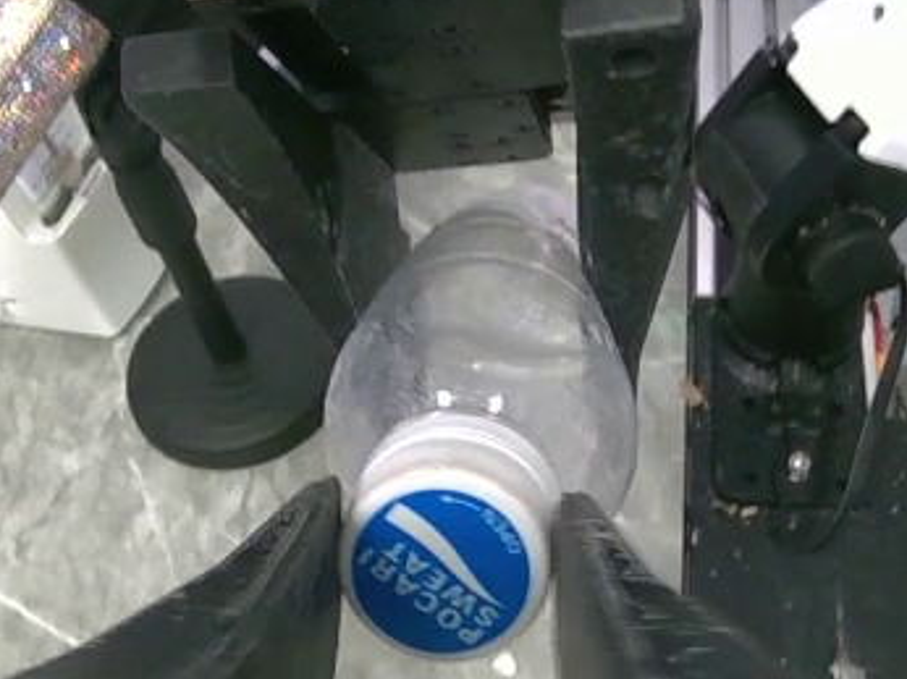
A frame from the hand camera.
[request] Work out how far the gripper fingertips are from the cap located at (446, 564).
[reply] 1.3 cm
